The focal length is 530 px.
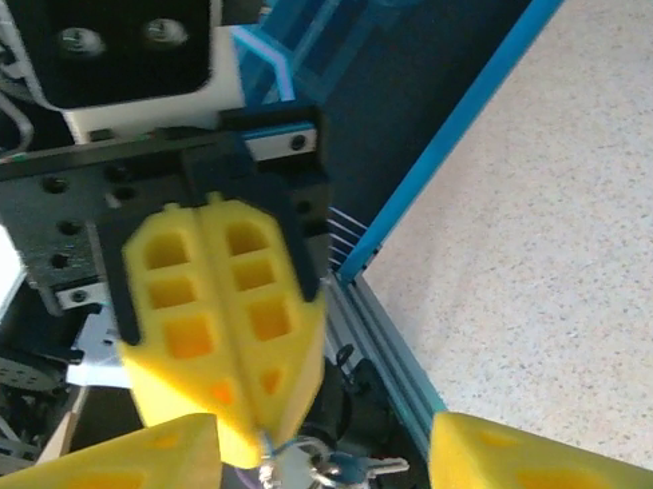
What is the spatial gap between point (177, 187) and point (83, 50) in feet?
0.151

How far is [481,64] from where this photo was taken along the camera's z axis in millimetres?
775

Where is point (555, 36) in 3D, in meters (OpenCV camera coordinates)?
(0.287, -0.261, 0.656)

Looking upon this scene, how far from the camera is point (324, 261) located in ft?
0.638

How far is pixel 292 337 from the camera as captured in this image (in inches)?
4.92

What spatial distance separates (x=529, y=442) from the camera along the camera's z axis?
3.03 inches

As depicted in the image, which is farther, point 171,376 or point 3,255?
point 3,255

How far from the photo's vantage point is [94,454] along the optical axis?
0.074 meters

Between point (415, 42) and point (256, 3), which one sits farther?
point (415, 42)

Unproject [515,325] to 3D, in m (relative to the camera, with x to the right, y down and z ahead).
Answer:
(0.184, 0.079, 0.513)

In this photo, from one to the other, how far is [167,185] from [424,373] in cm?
49.2

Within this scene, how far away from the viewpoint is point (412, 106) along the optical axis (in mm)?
777

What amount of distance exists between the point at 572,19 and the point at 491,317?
0.390 metres

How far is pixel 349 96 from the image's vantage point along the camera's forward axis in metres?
0.747

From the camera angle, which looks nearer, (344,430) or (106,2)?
(106,2)

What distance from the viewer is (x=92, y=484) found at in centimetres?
7.2
